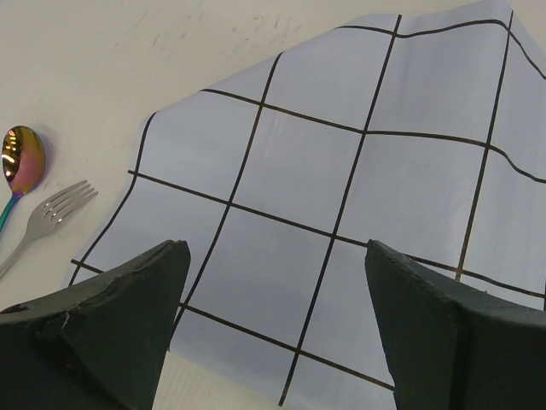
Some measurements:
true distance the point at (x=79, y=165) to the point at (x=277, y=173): 16.7 centimetres
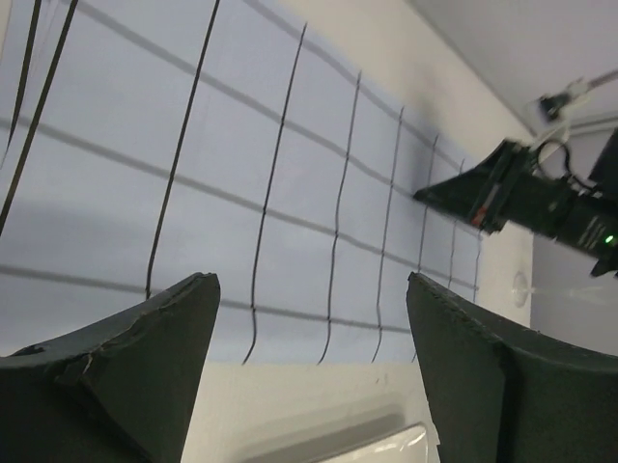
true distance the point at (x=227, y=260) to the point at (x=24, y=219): 13.0 centimetres
